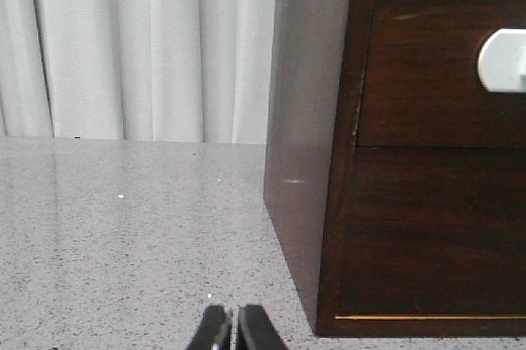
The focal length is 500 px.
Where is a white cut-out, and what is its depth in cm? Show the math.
Pixel: (520, 61)
Endpoints: (516, 91), (517, 29)
Span in pixels = √((517 − 516)² + (91 − 29)²) = 62 px
Actual span ≈ 3.0 cm
Depth = focal length × actual span / span in pixels = 500 × 3.0 / 62 = 24.2 cm
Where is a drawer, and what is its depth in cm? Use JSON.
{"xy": [435, 90], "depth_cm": 25.1}
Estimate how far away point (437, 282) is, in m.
0.29
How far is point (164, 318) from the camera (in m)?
0.31
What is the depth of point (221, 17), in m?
0.70
